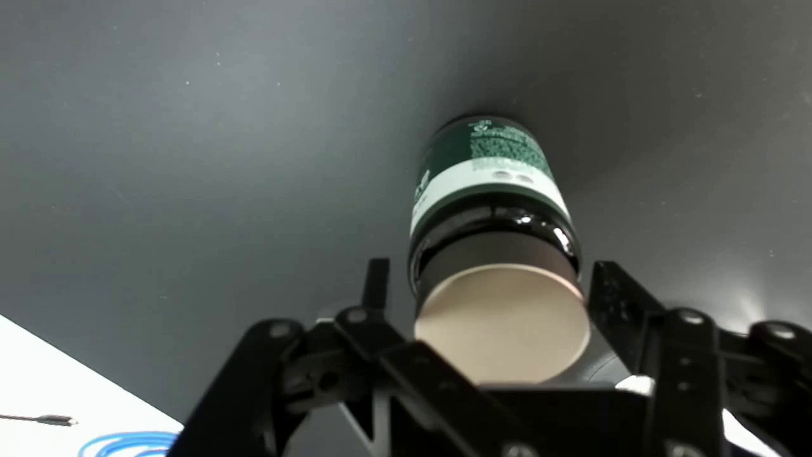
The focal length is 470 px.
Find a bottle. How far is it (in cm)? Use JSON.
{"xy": [495, 249], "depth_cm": 14.3}
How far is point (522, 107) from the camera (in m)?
0.222
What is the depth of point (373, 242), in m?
0.275
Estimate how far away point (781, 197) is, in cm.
23.9
